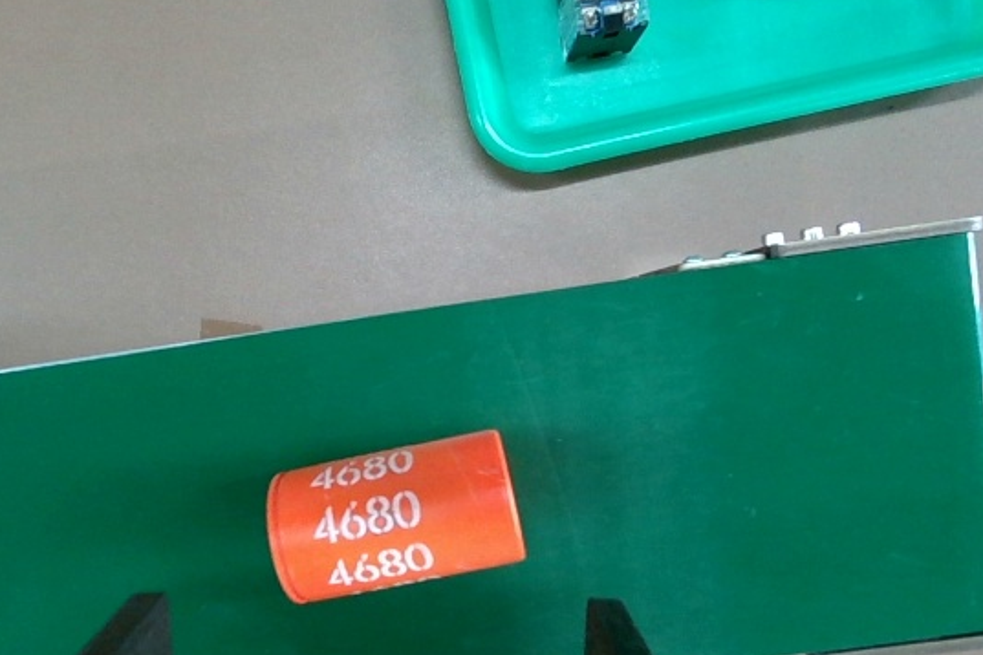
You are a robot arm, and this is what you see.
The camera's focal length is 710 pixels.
Give me the depth of the orange cylinder. (Unit: centimetres) Leave out the unit. Answer: 19.5
Planning a pinch grasp on the orange cylinder: how wide is it? (Unit: centimetres) Leave out the unit. Answer: 3.8
What is the longest measurement of the orange cylinder? (Unit: centimetres) Leave out the unit. Answer: 6.9
